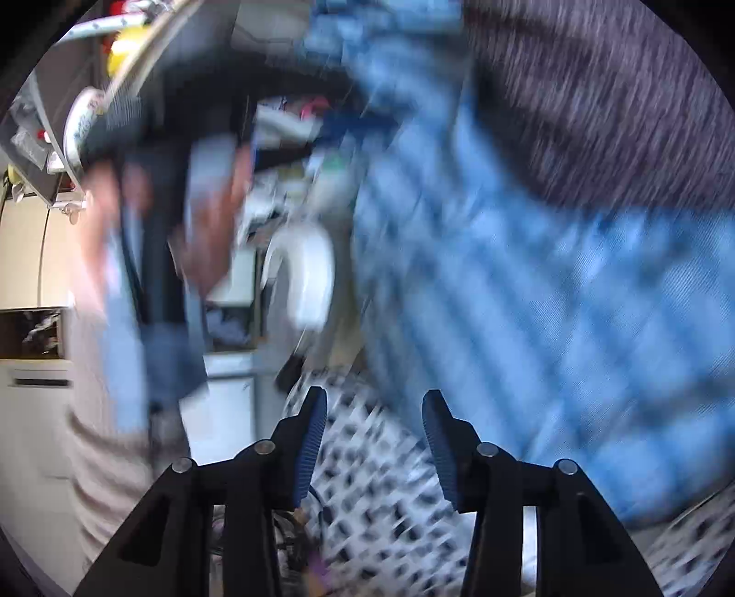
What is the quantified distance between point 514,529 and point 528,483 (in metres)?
0.024

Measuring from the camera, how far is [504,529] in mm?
44

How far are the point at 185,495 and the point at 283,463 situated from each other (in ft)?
0.109

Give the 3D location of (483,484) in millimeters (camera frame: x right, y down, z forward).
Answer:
(34, 50, 67)

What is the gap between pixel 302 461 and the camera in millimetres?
81

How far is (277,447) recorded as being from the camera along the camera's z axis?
3.20 inches

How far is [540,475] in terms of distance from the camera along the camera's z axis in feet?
0.211

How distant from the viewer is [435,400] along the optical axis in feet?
0.362

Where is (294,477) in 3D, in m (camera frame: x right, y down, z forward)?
(-0.021, 0.049, 0.071)

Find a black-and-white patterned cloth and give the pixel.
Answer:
(381,482)

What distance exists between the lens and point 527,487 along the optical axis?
0.203ft

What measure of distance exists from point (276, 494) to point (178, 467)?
0.034 m

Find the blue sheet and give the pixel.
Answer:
(551, 298)

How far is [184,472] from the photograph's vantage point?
0.062 m

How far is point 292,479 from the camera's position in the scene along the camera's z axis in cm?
7.0
